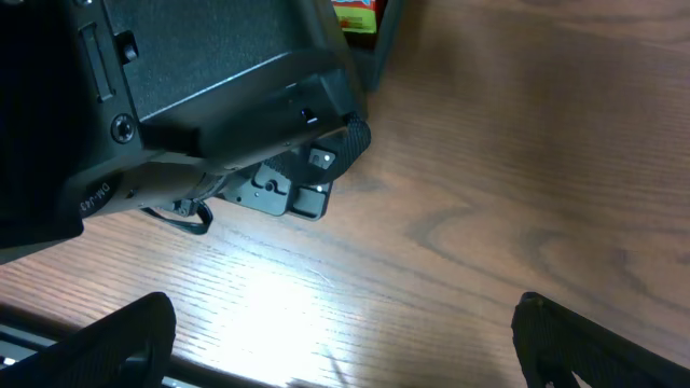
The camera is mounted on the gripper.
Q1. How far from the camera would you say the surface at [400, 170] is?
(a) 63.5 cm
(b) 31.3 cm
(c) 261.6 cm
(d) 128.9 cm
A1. b

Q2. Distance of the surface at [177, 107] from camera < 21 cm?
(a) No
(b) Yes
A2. b

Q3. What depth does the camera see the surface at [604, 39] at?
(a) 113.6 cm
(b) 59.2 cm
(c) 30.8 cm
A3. c

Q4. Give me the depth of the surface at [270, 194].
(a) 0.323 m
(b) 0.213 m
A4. b

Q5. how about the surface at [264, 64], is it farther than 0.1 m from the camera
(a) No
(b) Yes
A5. a

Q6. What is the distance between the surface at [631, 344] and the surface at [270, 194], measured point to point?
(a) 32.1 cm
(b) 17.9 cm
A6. b

